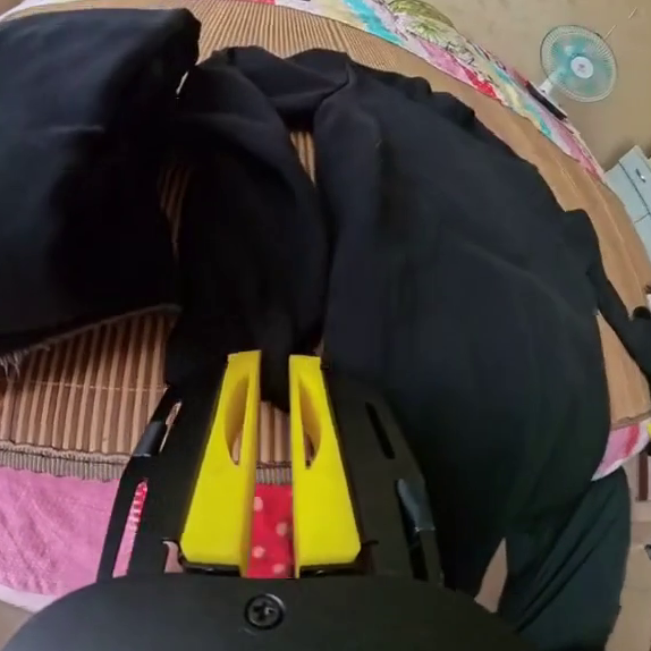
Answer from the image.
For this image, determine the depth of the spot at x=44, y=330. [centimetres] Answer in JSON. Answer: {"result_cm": 11.7}
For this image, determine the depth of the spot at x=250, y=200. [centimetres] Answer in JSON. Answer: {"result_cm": 20.0}
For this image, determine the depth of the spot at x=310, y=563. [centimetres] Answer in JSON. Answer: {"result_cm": 5.5}
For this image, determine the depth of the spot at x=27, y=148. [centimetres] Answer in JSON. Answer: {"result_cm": 7.1}
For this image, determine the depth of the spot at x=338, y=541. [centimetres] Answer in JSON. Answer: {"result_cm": 6.0}
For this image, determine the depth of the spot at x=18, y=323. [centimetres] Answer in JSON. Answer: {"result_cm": 9.6}
